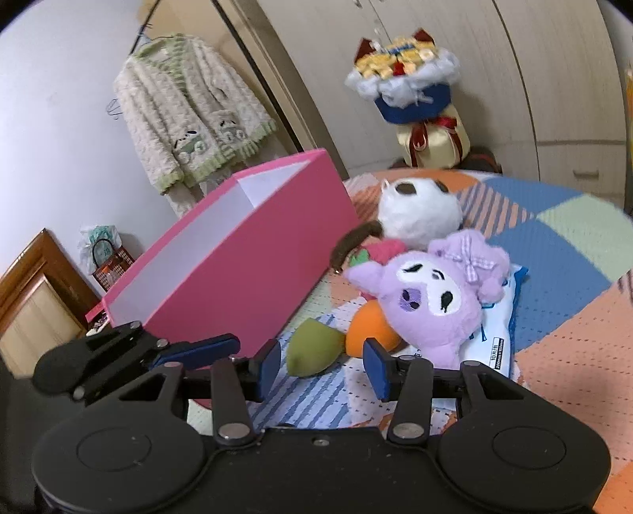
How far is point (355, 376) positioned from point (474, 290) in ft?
0.356

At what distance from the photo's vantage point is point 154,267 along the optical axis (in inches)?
14.48

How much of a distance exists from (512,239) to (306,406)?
243mm

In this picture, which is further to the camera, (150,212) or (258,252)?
(150,212)

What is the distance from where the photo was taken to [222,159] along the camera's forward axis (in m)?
1.001

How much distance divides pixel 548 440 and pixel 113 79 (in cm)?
190.5

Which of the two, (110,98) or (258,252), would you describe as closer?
(258,252)

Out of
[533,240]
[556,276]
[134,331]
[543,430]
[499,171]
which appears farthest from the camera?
[499,171]

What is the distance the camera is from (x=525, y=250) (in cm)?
22.6

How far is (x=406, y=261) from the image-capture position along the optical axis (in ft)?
0.637

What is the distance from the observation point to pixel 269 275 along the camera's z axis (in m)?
0.272

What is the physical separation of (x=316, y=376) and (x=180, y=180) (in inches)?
38.65

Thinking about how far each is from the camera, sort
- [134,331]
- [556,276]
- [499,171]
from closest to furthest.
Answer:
[134,331], [556,276], [499,171]

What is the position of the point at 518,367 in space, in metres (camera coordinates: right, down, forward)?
(0.133, 0.059, 0.159)

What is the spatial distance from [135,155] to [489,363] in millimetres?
1746

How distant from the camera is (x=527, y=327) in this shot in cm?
17.6

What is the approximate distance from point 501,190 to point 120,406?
1.338 ft

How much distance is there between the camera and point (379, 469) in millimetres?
45

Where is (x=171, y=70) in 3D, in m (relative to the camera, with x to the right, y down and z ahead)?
(-0.572, -0.806, 0.815)

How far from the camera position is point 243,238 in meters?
0.246

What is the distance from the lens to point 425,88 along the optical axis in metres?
0.523

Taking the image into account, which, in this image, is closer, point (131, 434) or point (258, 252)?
point (131, 434)

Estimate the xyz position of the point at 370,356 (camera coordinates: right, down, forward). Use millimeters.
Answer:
(22, 33, 123)
